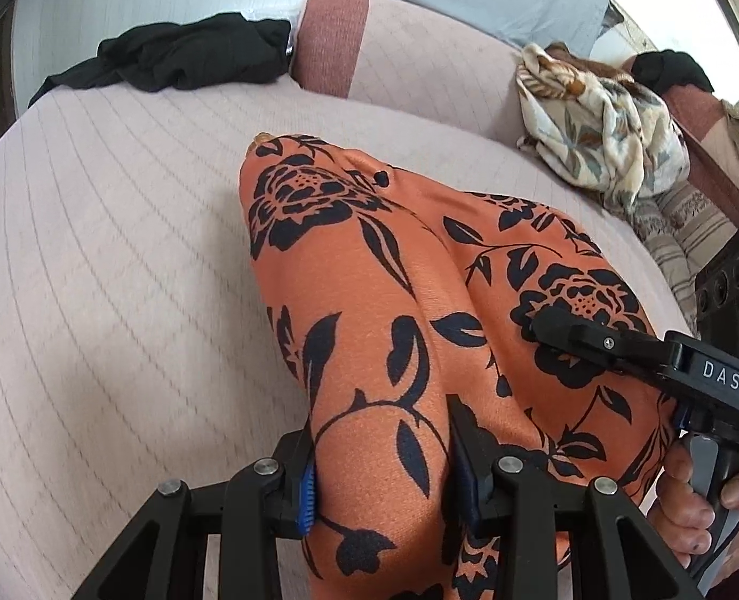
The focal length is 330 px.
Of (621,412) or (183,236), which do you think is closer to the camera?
(621,412)

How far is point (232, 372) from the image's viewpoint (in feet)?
0.514

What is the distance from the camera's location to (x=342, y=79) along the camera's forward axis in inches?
18.01

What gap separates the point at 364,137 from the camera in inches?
14.83

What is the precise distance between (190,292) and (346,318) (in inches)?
5.18

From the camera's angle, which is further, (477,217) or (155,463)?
(477,217)

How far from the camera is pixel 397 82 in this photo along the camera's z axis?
0.475m

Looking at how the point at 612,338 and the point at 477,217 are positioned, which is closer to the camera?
the point at 612,338

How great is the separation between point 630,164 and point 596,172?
7.9 cm

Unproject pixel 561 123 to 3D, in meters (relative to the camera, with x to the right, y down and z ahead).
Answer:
(0.372, -0.358, 0.494)

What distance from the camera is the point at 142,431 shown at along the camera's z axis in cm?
12.2

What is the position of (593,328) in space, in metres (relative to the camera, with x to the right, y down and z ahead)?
(0.099, 0.011, 0.119)

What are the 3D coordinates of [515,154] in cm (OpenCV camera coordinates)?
(28.5, -29.4, 55.4)

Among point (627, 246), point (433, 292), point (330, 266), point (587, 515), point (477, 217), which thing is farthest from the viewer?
point (627, 246)

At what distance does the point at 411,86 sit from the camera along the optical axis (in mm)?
481

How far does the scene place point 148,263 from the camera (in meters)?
0.176

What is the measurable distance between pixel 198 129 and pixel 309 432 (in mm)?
337

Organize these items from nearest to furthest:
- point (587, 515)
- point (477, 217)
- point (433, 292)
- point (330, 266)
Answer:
point (587, 515), point (330, 266), point (433, 292), point (477, 217)

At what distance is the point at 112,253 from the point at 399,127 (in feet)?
1.355

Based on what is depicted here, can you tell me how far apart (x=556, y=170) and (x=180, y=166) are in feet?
2.047

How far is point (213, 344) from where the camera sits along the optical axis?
0.531 feet

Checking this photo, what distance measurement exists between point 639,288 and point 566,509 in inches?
21.74

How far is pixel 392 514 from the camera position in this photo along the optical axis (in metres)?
0.067
